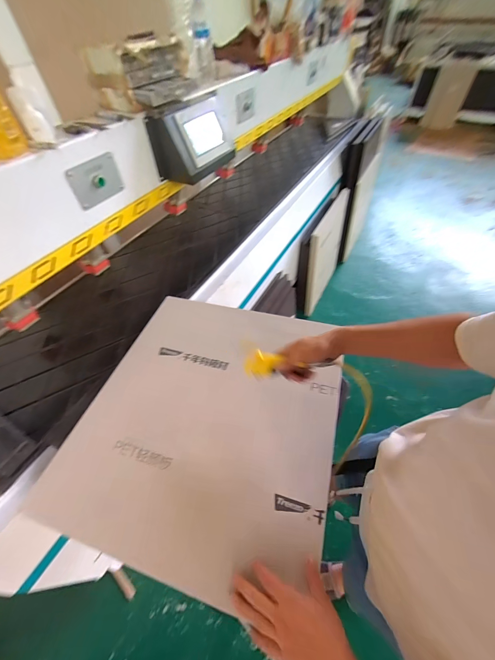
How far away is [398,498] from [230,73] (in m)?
1.471

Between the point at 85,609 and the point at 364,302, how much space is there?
2.327 m

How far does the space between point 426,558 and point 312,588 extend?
210 millimetres

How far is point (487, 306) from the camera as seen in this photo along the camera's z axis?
82.77 inches

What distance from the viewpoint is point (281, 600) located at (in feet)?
1.339

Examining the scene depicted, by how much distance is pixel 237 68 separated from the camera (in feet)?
3.566

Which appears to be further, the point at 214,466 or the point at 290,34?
the point at 290,34

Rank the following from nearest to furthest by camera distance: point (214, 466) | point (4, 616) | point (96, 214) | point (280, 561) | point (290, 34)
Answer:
point (280, 561), point (214, 466), point (96, 214), point (4, 616), point (290, 34)

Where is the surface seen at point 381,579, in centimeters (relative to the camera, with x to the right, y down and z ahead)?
(20.5, 38.2, 40.9)

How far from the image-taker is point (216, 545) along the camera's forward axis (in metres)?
0.498

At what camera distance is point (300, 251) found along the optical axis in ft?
5.421

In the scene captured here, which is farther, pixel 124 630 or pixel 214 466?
pixel 124 630

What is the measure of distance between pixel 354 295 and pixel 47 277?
2023 mm

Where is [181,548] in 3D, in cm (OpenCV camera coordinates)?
(-12.3, 40.8, 49.8)

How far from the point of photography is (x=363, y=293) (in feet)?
7.168

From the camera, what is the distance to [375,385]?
1649mm

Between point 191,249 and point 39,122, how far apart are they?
658 mm

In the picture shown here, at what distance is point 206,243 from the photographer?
124.5cm

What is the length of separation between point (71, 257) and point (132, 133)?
1.282ft

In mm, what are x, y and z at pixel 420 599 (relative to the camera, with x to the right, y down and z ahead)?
(202, 315, 312)

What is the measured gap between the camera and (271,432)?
61.7 cm

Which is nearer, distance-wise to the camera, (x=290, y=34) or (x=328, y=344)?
(x=328, y=344)

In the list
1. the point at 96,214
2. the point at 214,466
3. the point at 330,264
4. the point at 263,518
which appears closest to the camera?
the point at 263,518
